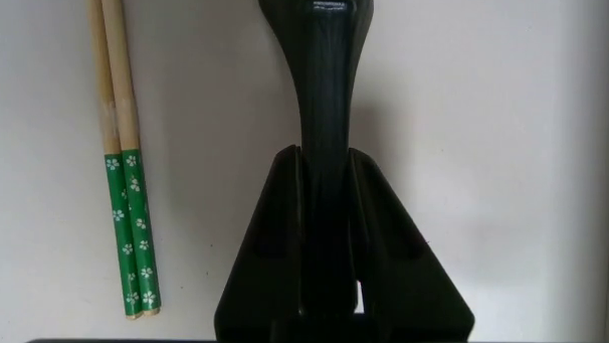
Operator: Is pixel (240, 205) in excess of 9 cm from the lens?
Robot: Yes.
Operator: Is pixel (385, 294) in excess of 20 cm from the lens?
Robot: No.
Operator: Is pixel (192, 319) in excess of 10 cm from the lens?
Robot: Yes.
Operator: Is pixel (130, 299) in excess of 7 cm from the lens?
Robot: Yes.
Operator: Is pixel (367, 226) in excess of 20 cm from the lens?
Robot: No.
